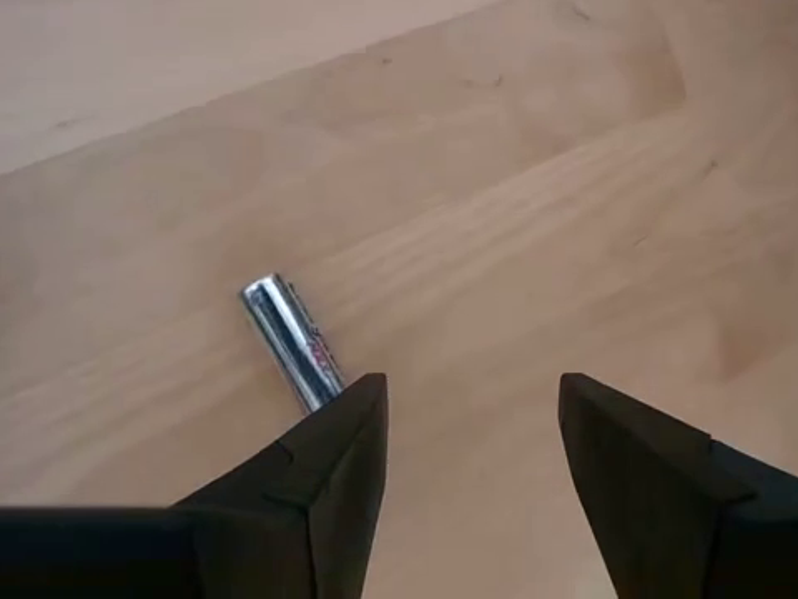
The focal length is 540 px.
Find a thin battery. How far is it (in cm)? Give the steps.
Position in the image: (288, 326)
Endpoints: (273, 352), (316, 327)
Apparent size = √((316 - 273)² + (352 - 327)²) = 50 px
Real size ≈ 1.3 cm
Depth = focal length · real size / apparent size = 540 · 1.3 / 50 = 14.0 cm
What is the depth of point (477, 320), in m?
0.157
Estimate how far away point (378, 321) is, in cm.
14.9
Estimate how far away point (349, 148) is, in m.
0.145
